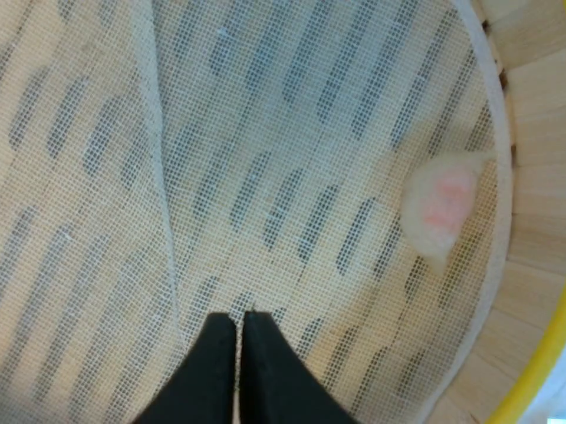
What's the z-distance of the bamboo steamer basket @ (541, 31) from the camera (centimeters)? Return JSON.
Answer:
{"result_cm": 16.3}
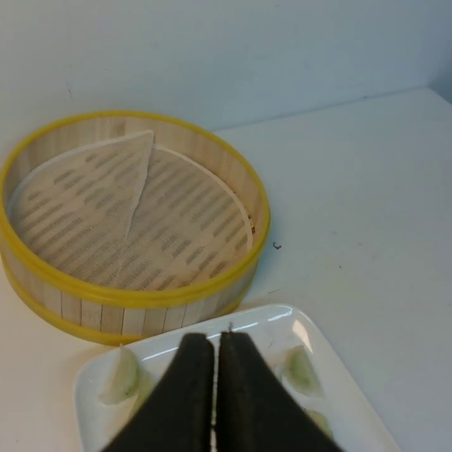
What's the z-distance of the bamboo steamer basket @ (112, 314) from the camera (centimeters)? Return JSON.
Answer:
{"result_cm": 46.9}
